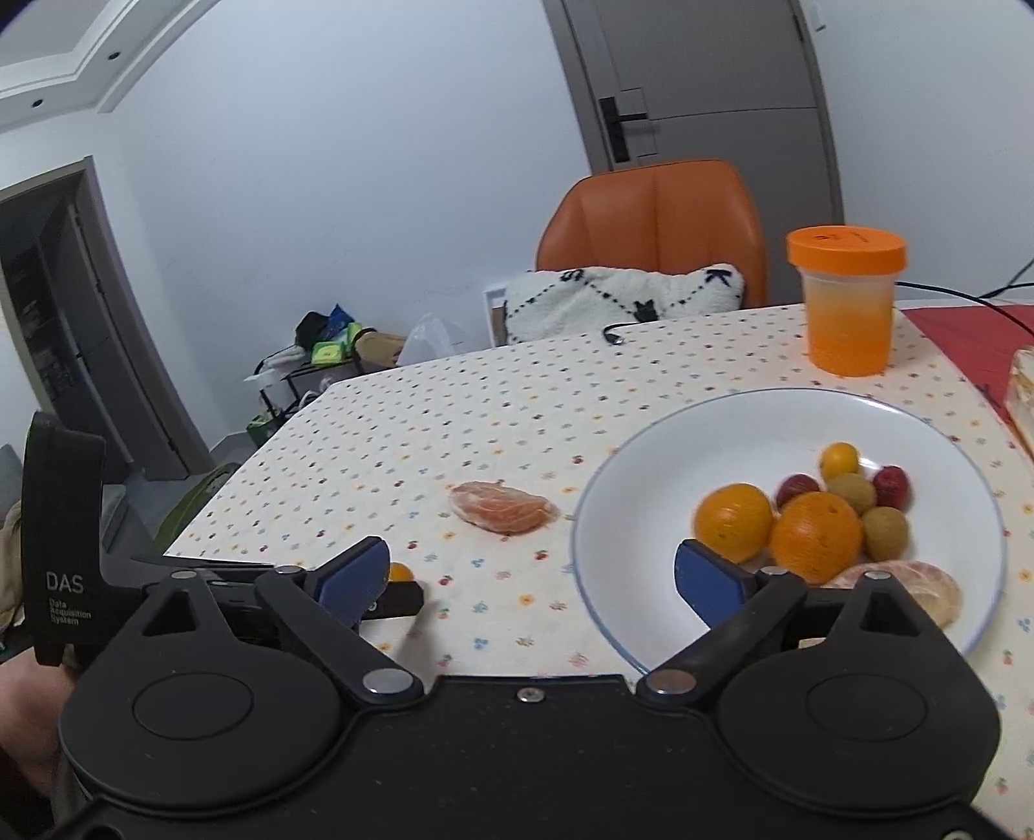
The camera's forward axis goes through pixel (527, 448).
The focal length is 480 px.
### Where is the orange-lidded cup located with respect to the camera? Answer as x, y, z in mm, with axes x forward, y left, z up.
276, -227, 114

### Where is the peeled pink citrus segment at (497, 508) located with respect to the camera? Answer as x, y, z in mm, with axes x forward, y left, z up.
278, 19, -48

